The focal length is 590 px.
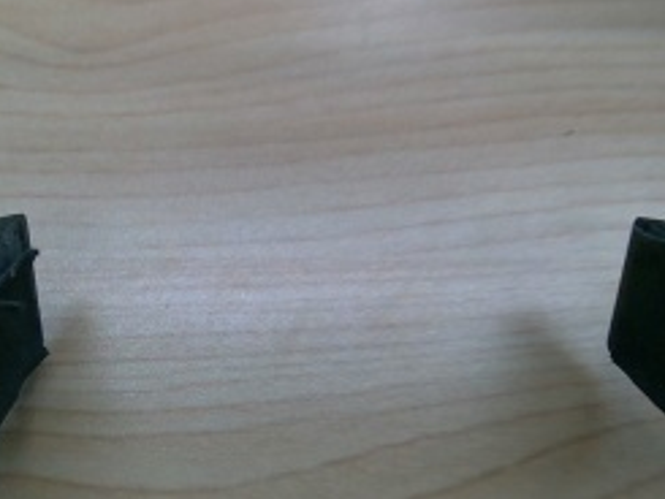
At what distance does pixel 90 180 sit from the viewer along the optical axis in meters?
0.112

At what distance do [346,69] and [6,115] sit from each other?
7.3 cm

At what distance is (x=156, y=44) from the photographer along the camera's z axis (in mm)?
125

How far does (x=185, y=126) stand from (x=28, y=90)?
0.035 meters

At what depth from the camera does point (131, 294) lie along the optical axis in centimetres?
10.5

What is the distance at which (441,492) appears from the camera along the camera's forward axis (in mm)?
99

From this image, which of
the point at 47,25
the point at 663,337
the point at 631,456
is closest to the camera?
the point at 663,337

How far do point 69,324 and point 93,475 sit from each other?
26 mm

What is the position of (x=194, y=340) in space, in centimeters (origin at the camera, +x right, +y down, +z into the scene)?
(-2.5, 1.6, 10.3)

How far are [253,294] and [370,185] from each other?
32mm

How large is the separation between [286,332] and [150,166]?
0.043m

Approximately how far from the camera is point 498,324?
0.362 ft

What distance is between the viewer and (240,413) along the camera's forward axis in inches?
3.91

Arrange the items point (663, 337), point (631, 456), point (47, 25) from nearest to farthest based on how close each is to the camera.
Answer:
point (663, 337) → point (631, 456) → point (47, 25)

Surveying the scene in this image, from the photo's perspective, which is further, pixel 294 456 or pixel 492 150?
pixel 492 150

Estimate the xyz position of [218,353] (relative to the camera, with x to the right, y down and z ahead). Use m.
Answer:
(-0.020, 0.018, 0.103)

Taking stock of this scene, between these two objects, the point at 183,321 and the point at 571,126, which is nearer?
the point at 183,321

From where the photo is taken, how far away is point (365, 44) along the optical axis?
131 millimetres

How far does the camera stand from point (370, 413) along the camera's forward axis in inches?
4.01

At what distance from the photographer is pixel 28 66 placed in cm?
12.0

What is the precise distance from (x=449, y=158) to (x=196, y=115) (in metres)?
0.052

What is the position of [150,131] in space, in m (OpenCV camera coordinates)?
(-0.038, -0.024, 0.117)

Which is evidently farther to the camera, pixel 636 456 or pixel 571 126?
pixel 571 126
